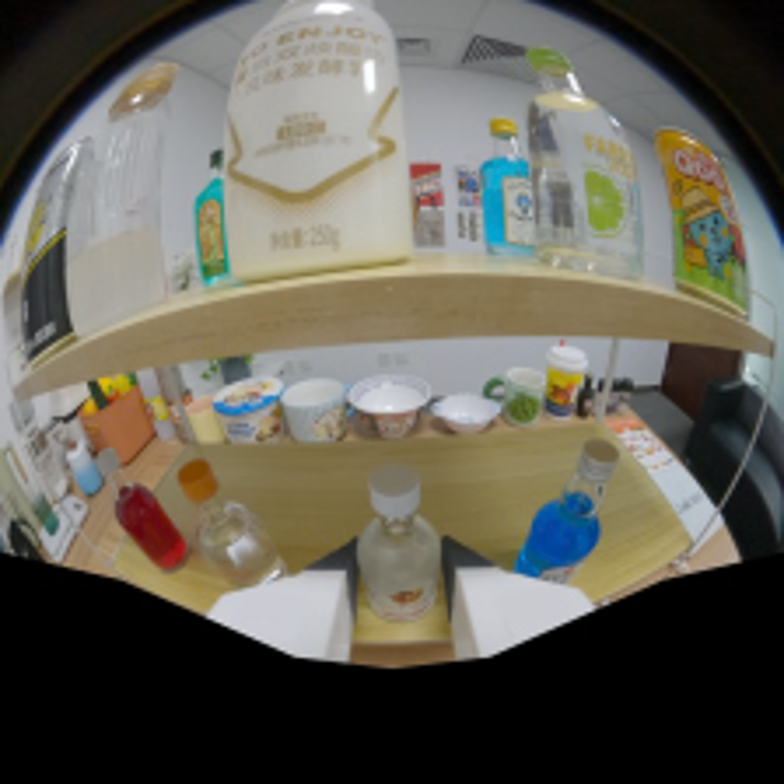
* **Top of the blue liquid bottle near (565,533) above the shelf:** 3.9 inches.
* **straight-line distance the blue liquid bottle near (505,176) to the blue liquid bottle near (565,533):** 7.5 inches.
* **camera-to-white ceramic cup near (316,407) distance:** 19.8 inches.
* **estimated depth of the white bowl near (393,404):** 22.0 inches.
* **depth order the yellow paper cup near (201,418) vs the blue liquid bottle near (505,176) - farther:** The yellow paper cup.
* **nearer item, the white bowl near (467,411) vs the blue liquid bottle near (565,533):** The blue liquid bottle.
